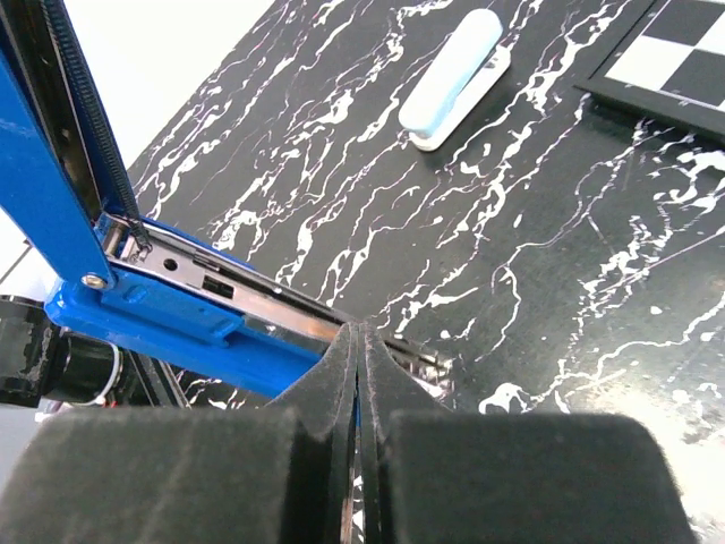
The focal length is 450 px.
(1) Which sits further from the lens, the point at (458, 341) or the point at (627, 396)? Reply in plain English.
Solution: In terms of distance to the camera, between the point at (627, 396) and the point at (458, 341) the larger belongs to the point at (458, 341).
(2) Camera-to-point at (697, 266) range? Reply in plain English.
Solution: In camera coordinates, the point at (697, 266) has a depth of 25.4 cm.
(3) distance camera the point at (288, 153)
Reply in plain English.
Solution: The image puts the point at (288, 153) at a depth of 44.9 cm.
(4) distance from camera to the point at (13, 241)? Reply in plain English.
Solution: From where the picture was taken, the point at (13, 241) is about 60.8 cm away.
